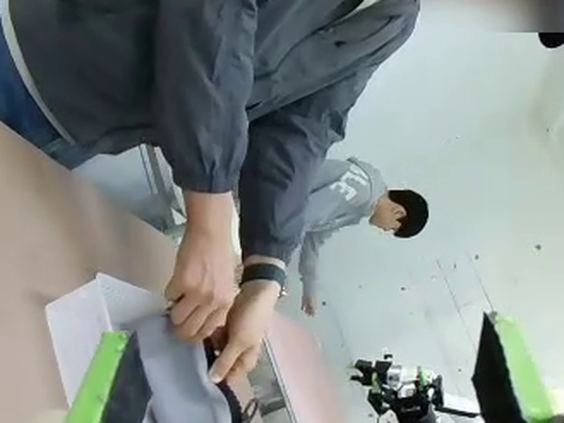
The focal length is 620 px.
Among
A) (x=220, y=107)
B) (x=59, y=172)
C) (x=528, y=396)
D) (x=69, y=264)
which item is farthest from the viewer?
(x=59, y=172)

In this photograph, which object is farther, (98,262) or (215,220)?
(98,262)

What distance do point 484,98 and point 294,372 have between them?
6.658 feet

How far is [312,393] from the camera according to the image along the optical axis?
7.615ft

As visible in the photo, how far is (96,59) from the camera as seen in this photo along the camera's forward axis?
2.449 feet

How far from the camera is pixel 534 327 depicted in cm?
323.1

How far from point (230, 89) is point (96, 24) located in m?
0.22

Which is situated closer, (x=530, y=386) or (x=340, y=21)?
(x=530, y=386)

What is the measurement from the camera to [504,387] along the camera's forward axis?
0.378 ft

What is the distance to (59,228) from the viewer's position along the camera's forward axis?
0.72m

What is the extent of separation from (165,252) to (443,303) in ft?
8.64

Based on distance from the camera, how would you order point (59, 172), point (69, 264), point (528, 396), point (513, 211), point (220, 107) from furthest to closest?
point (513, 211) > point (59, 172) > point (69, 264) > point (220, 107) > point (528, 396)

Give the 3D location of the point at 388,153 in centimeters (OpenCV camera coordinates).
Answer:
(62.0, -33.4, 357.4)

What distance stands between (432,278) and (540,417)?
11.435 ft

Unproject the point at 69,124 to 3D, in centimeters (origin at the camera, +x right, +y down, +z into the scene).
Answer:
(-29.0, -11.6, 80.7)

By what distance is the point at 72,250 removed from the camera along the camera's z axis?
2.404ft

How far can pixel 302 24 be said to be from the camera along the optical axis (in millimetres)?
772

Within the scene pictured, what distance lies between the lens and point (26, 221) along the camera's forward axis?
64.4 cm

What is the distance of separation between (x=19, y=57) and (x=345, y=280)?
9.911 feet

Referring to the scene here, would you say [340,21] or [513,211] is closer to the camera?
[340,21]

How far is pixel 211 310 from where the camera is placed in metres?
0.70

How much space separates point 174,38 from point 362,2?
30.9cm

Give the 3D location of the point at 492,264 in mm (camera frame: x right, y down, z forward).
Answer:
(1201, 318, 3410)
